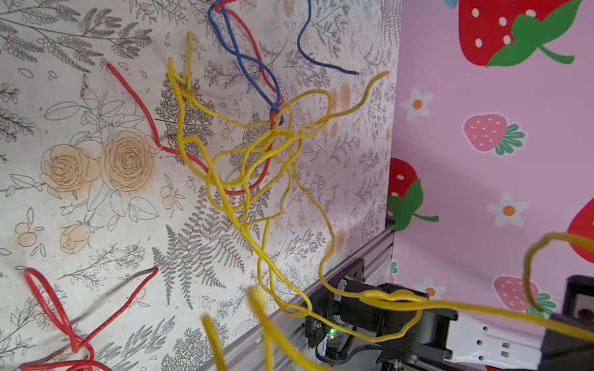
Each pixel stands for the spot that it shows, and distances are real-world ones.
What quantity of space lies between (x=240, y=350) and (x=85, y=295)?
0.193 metres

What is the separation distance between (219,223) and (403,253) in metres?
0.608

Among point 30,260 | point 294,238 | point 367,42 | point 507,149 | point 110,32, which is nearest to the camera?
point 30,260

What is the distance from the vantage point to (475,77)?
27.56 inches

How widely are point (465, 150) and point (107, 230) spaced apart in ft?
2.273

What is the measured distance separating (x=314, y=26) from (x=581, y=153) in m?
0.515

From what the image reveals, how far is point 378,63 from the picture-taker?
1.987 feet

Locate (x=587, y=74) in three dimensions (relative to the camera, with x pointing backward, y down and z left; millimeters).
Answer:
(-629, -161, -448)

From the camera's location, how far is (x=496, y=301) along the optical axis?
0.724 metres

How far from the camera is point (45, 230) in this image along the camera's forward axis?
0.164 metres

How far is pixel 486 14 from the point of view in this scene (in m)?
0.683

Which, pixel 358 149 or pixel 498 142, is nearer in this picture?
pixel 358 149

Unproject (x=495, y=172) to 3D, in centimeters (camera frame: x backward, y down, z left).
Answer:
(-70.1, -1.9, -36.3)

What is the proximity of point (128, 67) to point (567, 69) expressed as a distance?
700 mm

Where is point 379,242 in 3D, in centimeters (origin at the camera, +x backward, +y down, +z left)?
(-71.6, 11.2, -16.2)

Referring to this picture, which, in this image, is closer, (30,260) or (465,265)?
(30,260)

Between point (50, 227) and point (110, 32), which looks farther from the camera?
point (110, 32)

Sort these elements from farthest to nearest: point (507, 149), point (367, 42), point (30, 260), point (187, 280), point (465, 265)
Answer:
point (465, 265) > point (507, 149) > point (367, 42) > point (187, 280) > point (30, 260)

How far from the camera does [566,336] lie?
0.161 meters

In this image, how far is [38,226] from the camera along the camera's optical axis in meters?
0.161

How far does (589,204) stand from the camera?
0.644m

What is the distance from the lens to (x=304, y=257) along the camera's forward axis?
1.449 ft

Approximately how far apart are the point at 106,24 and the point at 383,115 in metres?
0.545
